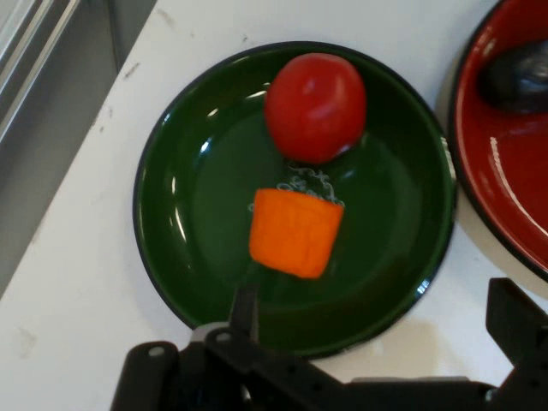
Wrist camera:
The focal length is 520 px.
the camera and the spot at pixel (302, 155) less than 80 cm apart? Format: JSON
Answer:
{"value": true}
The spot at pixel (443, 180) is how far from the camera? (in centimetres) Roughly is fine. Format: JSON
Answer:
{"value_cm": 34}
How far back from the lens is the spot at pixel (429, 68)? (in centimetres) Roughly is fine. Format: JSON
Answer:
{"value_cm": 39}
How far back from the lens is the spot at pixel (300, 39)? (in centimetres) Roughly is fine. Format: JSON
Answer:
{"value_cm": 42}
What depth does the camera see the spot at pixel (104, 384) at? (in centimetres) Roughly is fine. Format: JSON
Answer:
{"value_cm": 38}
